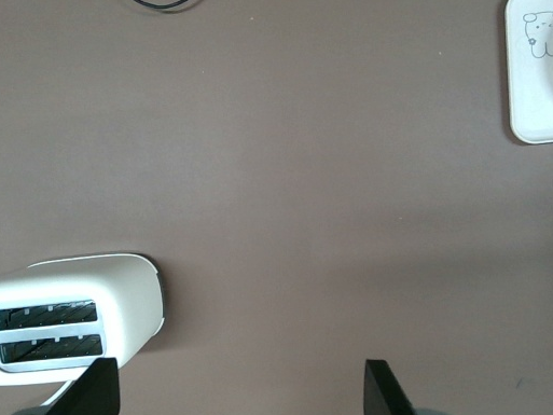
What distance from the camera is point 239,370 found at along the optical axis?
0.644 m

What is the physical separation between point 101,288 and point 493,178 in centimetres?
56.1

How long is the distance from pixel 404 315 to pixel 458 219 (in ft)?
0.543

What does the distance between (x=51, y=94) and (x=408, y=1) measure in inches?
21.45

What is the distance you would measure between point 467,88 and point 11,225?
2.368 feet

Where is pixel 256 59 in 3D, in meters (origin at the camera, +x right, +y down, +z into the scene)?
(-0.031, -0.216, 0.622)

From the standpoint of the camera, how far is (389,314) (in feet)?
2.083

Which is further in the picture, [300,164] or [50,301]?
[300,164]

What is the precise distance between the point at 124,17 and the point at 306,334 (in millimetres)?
550

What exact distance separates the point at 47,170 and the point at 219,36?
1.088 feet

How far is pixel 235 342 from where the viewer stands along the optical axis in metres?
0.642

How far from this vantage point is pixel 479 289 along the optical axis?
63.1cm

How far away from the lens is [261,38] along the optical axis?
62.0 cm

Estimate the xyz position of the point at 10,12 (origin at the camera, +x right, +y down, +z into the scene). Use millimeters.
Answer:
(-399, -292, 625)

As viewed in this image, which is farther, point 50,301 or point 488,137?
point 488,137

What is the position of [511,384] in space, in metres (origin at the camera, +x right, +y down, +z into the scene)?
(0.363, 0.273, 0.636)

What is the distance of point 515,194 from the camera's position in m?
0.623

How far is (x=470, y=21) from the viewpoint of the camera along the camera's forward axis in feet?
2.014

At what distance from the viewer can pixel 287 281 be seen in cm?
63.6

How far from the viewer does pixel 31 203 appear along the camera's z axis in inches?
25.14

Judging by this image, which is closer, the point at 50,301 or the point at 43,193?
the point at 50,301
